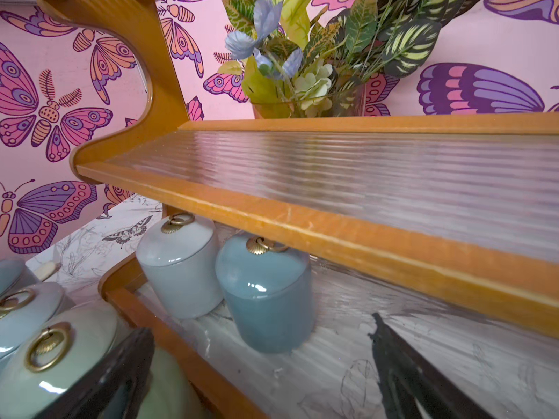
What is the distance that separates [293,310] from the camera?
18.1cm

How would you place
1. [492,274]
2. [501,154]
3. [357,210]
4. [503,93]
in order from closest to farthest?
[492,274], [357,210], [501,154], [503,93]

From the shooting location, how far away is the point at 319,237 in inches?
3.48

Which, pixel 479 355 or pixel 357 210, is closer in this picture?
pixel 357 210

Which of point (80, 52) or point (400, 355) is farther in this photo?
point (80, 52)

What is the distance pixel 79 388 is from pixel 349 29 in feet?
1.37

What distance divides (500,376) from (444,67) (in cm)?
39.9

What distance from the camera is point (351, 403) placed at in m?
0.18

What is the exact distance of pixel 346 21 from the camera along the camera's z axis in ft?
1.08

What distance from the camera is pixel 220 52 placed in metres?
0.53

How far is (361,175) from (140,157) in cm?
21.0

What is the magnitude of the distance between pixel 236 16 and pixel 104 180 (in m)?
0.21

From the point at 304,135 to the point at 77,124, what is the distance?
1.882 ft

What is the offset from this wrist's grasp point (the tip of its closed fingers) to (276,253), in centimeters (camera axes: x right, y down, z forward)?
(0.5, -1.9, 7.6)

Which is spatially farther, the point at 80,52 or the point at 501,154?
the point at 80,52

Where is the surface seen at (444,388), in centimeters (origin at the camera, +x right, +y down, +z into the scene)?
(4.4, 4.5, 6.7)

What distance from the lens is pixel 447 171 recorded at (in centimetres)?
12.6

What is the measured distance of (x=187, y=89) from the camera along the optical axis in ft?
2.04

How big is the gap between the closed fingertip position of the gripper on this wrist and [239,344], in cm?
15.0

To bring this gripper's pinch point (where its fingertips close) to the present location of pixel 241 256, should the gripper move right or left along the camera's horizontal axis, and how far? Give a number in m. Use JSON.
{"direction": "left", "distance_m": 0.021}

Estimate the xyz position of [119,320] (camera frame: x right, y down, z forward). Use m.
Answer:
(-0.123, 0.080, 0.172)

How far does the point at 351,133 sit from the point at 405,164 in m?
0.06

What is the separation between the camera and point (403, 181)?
126 millimetres

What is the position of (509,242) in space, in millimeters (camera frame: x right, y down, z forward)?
(77, 10, 87)

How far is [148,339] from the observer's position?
0.09 m

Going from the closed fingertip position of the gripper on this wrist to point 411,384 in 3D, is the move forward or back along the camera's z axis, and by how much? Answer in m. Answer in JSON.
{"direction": "back", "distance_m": 0.020}

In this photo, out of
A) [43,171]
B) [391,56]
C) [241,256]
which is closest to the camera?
[241,256]
